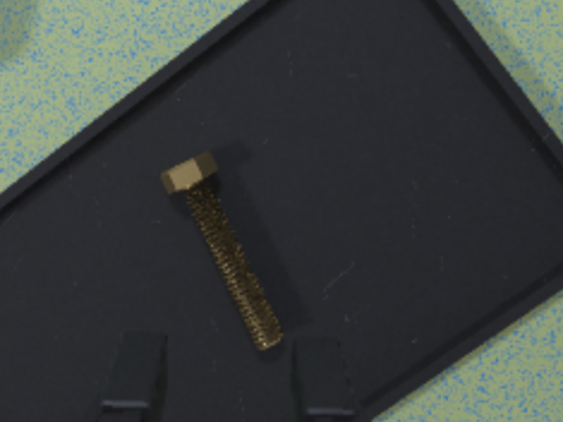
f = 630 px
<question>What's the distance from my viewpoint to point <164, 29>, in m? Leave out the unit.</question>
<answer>0.244</answer>
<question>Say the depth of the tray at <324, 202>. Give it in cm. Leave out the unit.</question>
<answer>25.2</answer>
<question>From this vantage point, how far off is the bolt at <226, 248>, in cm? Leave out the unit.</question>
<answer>24.1</answer>
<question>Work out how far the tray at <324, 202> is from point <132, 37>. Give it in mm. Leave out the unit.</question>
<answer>101</answer>
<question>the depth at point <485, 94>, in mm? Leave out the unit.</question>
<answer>246</answer>
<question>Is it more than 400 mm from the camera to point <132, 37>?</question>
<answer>Nope</answer>
